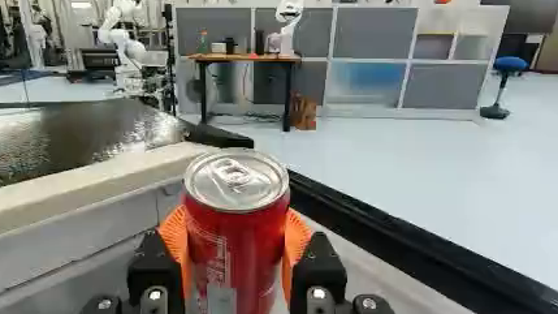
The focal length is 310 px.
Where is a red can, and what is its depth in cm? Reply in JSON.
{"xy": [241, 266], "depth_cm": 17.0}
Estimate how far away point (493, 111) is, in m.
3.690
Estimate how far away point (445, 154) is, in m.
2.658
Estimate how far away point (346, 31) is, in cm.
335.9
